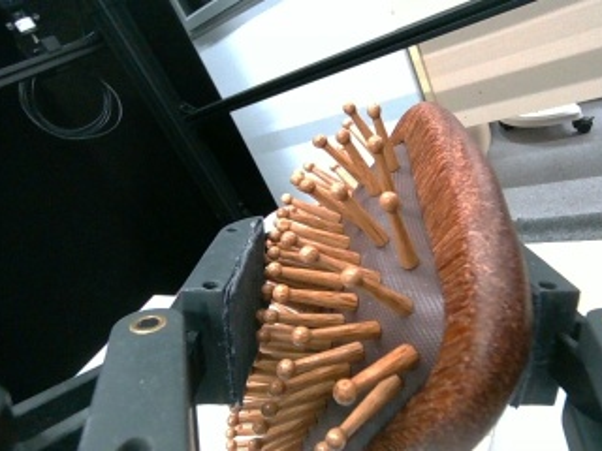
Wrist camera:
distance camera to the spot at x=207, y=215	1.58 m
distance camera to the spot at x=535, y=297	0.08 m
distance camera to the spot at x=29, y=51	1.19 m
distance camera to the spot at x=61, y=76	1.26 m
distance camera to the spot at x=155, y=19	1.25 m
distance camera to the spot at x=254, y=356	0.09 m
